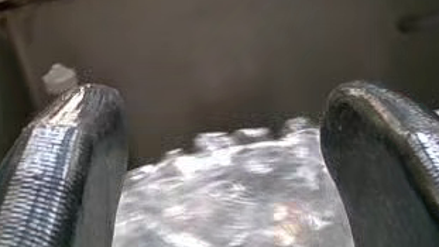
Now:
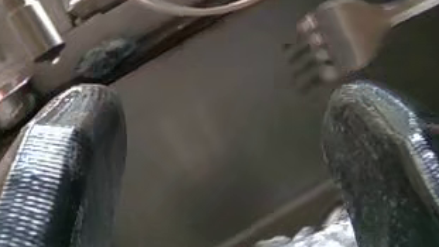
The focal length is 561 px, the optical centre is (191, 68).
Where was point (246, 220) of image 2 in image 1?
hidden
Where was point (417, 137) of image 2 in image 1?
on the gripper
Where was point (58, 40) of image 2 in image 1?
out of view
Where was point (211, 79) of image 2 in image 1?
[285, 1]
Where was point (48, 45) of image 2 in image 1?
out of view
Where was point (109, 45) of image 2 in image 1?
out of view
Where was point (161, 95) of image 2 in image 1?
out of view
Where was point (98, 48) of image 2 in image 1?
out of view
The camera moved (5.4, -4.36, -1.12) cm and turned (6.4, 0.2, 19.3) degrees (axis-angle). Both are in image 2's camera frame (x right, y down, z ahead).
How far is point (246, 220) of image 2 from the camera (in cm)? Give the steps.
In image 1: hidden, so can't triangulate
Depth ≈ 59.5 cm
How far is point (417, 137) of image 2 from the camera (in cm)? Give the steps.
In image 1: it moves with the camera, so can't triangulate
Depth ≈ 7.1 cm
